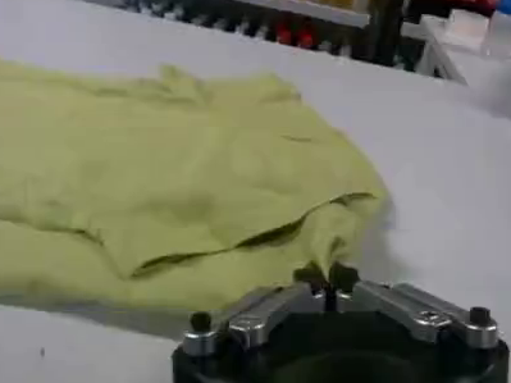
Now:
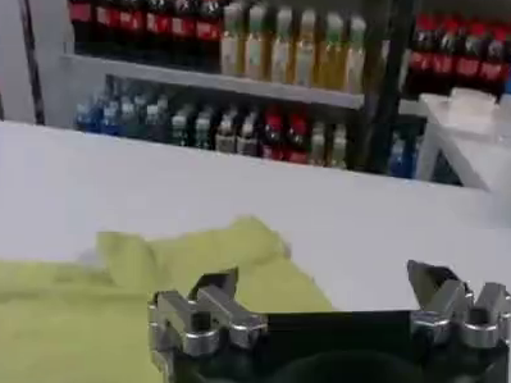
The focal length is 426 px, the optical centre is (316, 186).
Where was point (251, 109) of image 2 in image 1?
[262, 24]
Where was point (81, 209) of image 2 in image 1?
[140, 60]
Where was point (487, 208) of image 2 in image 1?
[462, 95]
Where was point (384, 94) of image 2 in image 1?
[389, 13]
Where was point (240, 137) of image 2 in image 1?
hidden
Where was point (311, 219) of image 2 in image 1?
[319, 85]
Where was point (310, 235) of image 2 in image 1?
[317, 94]
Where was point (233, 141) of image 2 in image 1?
hidden
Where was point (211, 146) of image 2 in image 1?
hidden
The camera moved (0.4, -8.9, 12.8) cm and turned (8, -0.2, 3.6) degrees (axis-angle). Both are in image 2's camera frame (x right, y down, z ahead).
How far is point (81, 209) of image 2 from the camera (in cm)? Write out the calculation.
Same point in image 1: (140, 60)
Lens distortion: small
Corrected for the turn = (140, 60) rotated by (-8, 0.2, -3.6) degrees = (141, 133)
Shift in y = 133 - 209 = -76 px
Pixels from centre = 133 - 186 = -53 px
Depth = (focal length * move down - pixels from centre * move ahead) / shift = (426 * (-8.9) - (-53) * 12.8) / (-76) = (-3791.4 - (-678.4)) / (-76) = -3113 / (-76) = 41.0 cm
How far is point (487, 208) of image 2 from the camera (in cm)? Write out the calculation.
Same point in image 1: (462, 95)
Lens distortion: small
Corrected for the turn = (462, 95) rotated by (-8, 0.2, -3.6) degrees = (457, 147)
Shift in y = 147 - 208 = -61 px
Pixels from centre = 147 - 186 = -39 px
Depth = (focal length * move down - pixels from centre * move ahead) / shift = (426 * (-8.9) - (-39) * 12.8) / (-61) = (-3791.4 - (-499.2)) / (-61) = -3292.2 / (-61) = 54.0 cm
